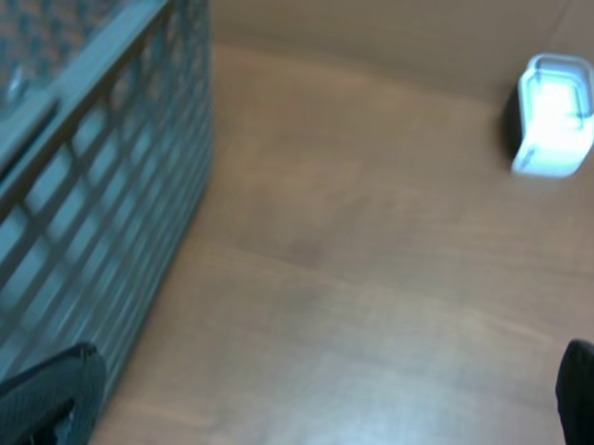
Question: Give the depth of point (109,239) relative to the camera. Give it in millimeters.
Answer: approximately 244 millimeters

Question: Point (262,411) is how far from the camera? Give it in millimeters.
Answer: approximately 344 millimeters

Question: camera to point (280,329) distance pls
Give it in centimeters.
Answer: approximately 38.5 centimeters

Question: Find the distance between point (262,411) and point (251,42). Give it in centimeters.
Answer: approximately 55.0 centimeters

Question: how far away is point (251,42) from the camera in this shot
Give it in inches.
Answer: approximately 25.7 inches

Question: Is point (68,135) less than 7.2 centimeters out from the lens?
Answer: no

